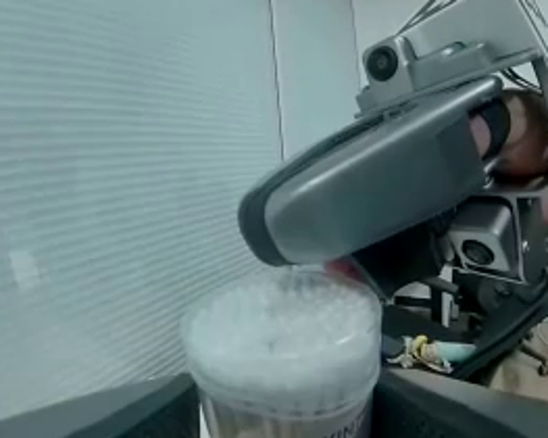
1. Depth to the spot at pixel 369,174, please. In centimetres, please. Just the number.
8.6
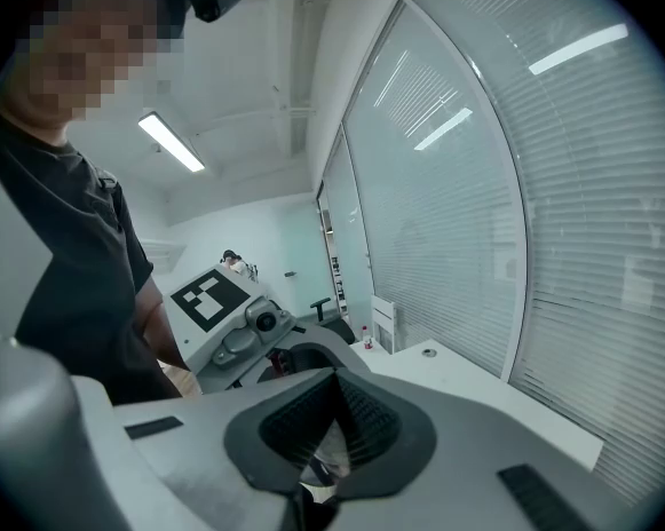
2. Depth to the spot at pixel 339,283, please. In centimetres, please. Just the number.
313.0
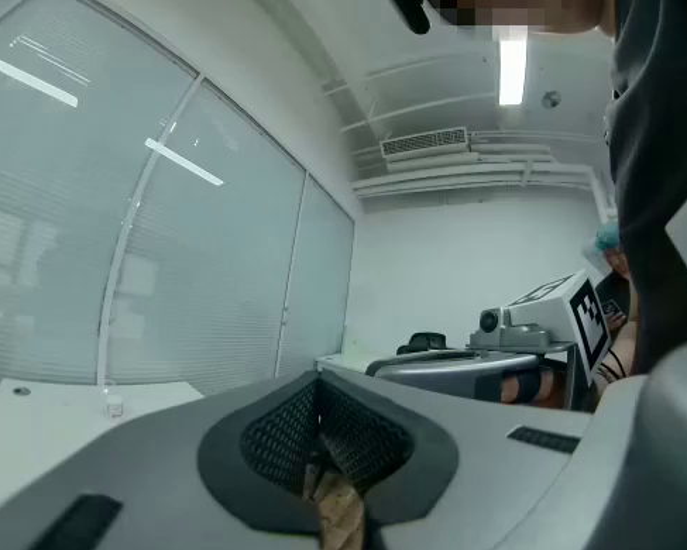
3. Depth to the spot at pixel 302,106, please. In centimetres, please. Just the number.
153.9
